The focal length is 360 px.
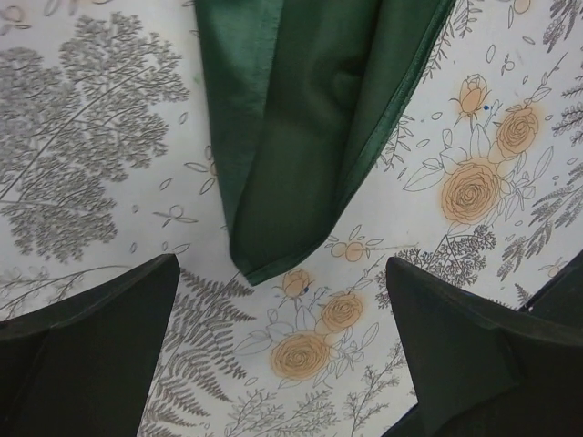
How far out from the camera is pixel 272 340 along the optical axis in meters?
0.223

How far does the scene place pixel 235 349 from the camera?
8.65 inches

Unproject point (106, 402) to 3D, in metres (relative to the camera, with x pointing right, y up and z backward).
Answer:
(-0.046, -0.047, -0.091)

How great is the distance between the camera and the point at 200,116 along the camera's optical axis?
0.165 metres

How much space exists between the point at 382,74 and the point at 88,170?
0.136 m

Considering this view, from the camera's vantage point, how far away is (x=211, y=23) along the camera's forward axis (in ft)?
0.427

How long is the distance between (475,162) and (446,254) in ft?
0.194

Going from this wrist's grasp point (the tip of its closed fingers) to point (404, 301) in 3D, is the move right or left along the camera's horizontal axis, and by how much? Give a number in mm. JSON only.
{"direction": "right", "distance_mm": 44}

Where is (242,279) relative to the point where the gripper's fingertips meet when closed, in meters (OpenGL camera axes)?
(-0.022, -0.014, -0.052)

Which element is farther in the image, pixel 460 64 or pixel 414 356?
pixel 460 64

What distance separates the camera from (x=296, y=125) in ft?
0.543

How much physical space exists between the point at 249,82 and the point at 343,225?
0.315 ft

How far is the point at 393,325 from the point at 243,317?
0.101 m

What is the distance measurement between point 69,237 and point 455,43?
0.213 meters

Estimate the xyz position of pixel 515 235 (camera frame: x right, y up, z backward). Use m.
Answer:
(0.150, -0.009, -0.230)

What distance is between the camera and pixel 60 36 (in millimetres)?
143

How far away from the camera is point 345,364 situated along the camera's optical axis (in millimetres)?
243

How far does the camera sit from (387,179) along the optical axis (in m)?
0.196

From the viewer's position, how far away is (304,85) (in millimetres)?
153

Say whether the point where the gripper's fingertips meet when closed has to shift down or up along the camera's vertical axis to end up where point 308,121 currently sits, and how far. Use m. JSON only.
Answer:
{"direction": "up", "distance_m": 0.064}

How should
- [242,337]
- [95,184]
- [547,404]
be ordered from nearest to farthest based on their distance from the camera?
1. [547,404]
2. [95,184]
3. [242,337]

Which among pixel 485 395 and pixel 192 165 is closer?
pixel 485 395

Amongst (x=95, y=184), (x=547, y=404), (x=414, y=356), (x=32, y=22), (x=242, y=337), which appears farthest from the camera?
(x=242, y=337)

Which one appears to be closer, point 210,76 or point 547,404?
point 547,404

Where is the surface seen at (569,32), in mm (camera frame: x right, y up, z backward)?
(149, 99, -185)

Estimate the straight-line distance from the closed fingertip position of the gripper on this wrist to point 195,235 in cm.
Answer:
5.9

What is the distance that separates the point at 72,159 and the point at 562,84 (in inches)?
10.12
